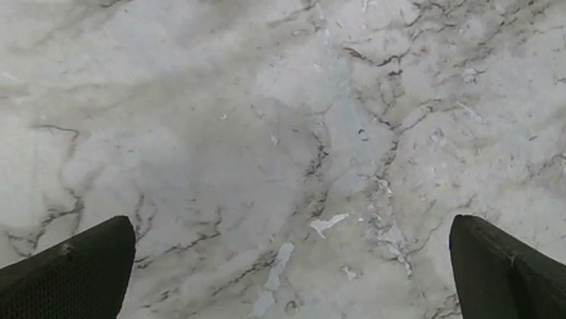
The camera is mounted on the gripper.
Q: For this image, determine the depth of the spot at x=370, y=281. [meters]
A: About 0.249 m
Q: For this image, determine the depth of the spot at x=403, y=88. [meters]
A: About 0.248 m
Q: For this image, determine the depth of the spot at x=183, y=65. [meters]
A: About 0.228 m
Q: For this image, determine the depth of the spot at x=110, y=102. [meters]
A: About 0.223 m
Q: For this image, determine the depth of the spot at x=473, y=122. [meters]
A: About 0.256 m
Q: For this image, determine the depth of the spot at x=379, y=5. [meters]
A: About 0.243 m
